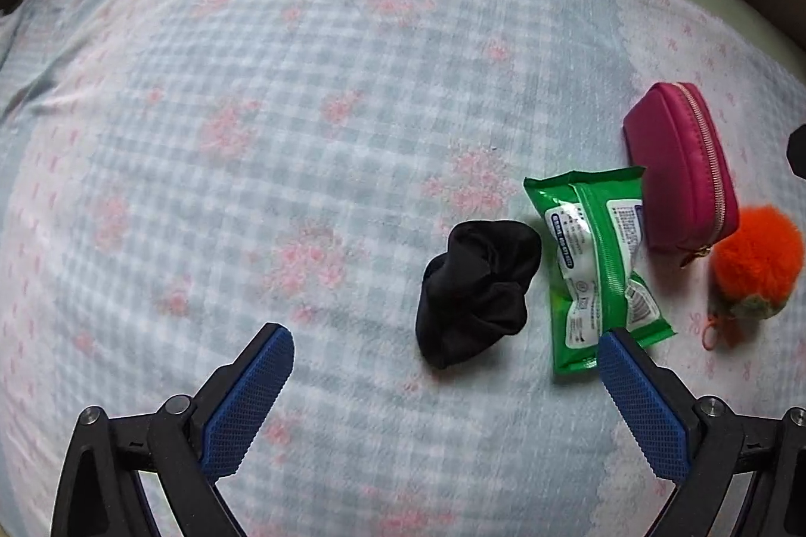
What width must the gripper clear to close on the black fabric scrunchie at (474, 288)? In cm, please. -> Roughly 4.8 centimetres
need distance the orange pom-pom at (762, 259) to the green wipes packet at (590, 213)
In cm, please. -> Roughly 12.6 centimetres
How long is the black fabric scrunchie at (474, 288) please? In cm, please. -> Roughly 7.1 centimetres
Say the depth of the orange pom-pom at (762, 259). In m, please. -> Roughly 0.166 metres
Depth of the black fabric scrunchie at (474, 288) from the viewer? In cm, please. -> Roughly 15.8 centimetres
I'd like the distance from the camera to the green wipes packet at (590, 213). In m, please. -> Roughly 0.181 metres
